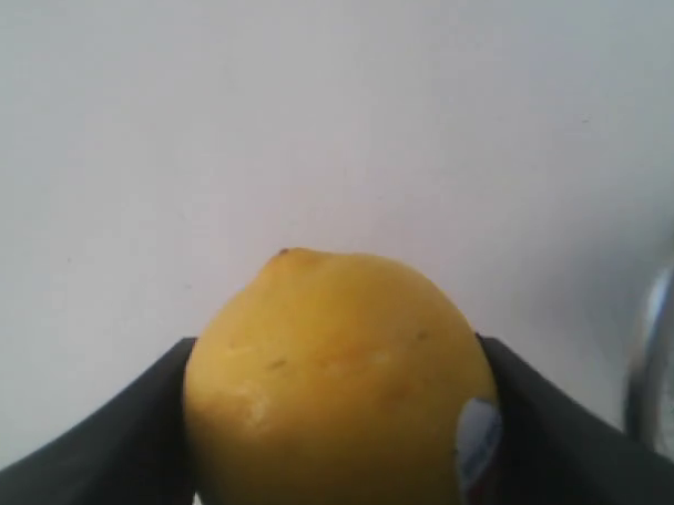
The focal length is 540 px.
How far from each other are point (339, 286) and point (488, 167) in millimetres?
114

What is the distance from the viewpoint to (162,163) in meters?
0.182

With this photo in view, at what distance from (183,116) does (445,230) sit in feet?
0.319

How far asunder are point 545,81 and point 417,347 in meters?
0.145

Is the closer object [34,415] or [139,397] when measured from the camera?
[139,397]

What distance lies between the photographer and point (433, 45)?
19.4 centimetres

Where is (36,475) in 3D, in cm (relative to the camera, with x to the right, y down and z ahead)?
(-3.7, 2.7, 6.9)

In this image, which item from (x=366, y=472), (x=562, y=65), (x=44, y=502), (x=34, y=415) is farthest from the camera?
(x=562, y=65)

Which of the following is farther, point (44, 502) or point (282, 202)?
point (282, 202)

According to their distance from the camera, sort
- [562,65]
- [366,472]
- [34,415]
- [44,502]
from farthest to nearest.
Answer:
[562,65]
[34,415]
[366,472]
[44,502]

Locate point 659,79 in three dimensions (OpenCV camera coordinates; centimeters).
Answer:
(11.7, -6.3, 19.8)

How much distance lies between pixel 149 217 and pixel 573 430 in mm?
142

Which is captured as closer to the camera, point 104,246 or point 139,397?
point 139,397

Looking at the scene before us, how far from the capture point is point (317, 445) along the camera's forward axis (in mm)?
83

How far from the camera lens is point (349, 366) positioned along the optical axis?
86mm

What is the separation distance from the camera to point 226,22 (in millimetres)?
188

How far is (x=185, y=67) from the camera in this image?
0.609 ft

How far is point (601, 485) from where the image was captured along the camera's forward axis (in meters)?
0.067

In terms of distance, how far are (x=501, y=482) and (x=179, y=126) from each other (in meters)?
0.145

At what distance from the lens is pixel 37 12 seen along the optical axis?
7.19 inches

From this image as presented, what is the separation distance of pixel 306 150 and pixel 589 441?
132mm

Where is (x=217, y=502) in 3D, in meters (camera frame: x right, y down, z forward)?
(-0.019, 0.039, 0.088)

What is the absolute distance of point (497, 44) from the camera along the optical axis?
0.196 metres
